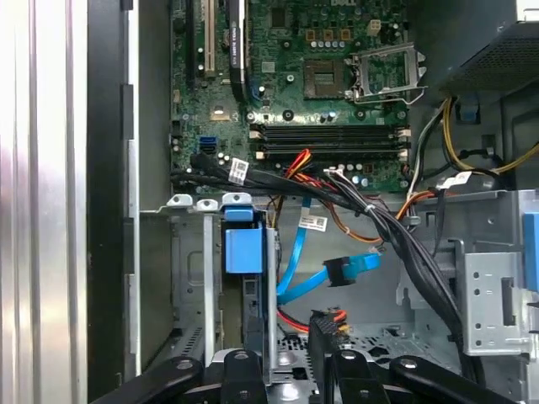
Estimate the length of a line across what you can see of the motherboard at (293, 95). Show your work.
True size ≈ 23.9 cm
Opposite edges: (171, 95), (408, 95)
Size in pixels = 408 - 171 = 237 px
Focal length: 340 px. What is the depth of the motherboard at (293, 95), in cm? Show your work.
Depth = focal length * true size / size in pixels = 340 * 23.9 / 237 = 34.3 cm
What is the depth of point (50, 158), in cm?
35.9
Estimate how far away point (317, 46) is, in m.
0.349
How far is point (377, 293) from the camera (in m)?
0.357
